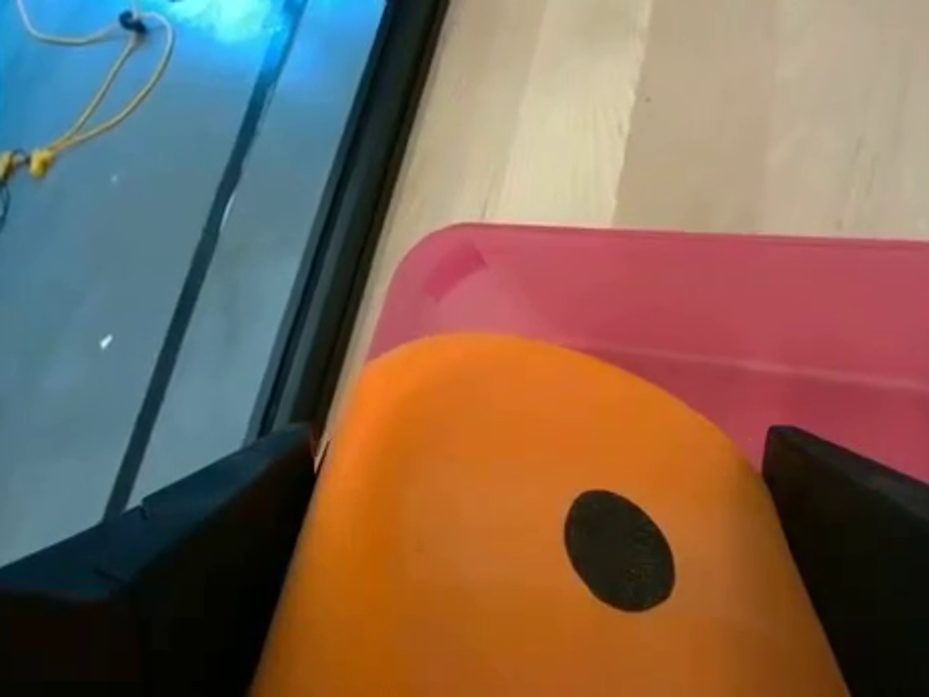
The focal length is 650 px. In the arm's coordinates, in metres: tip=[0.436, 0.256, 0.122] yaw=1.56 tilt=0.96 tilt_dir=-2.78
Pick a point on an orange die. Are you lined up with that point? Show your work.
Orange die: at (519, 527)
Spot straight below the gripper: (526, 455)
Error right in the image: about 0.007 m
Error up in the image: about -0.018 m
Image right, in the arm's axes = (cos(yaw), sin(yaw)) = (cos(1.56), sin(1.56)) = (0.011, 1.000)
Image up, in the arm's axes = (-sin(yaw), cos(yaw)) = (-1.000, 0.011)
Move = error right * image right + error up * image up = 0.007 * (0.011, 1.000) + (-0.018) * (-1.000, 0.011) = (0.018, 0.007) m
Target = tip + move = (0.436, 0.256) + (0.018, 0.007) = (0.454, 0.263) m
Distance to move = sqrt(0.018^2 + 0.007^2) = 0.019 m
Lined up (within 0.02 m)? 0.019 < 0.02, so yes
